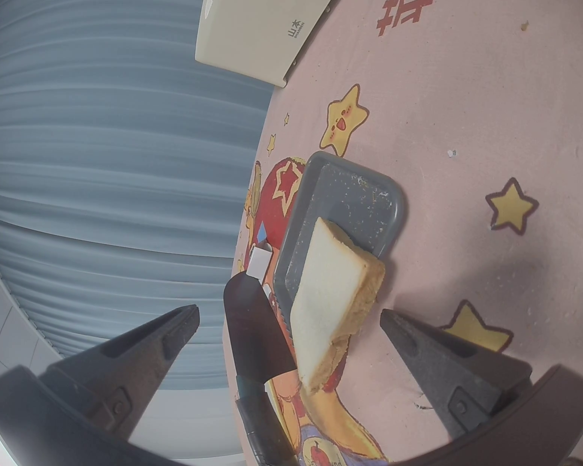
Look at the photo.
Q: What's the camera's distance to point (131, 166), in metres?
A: Approximately 0.699 m
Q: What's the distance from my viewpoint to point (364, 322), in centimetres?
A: Approximately 11.2 cm
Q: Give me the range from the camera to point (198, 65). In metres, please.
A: Approximately 0.572 m
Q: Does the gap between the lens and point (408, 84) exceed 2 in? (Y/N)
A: Y
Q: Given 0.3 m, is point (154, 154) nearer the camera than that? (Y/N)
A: N
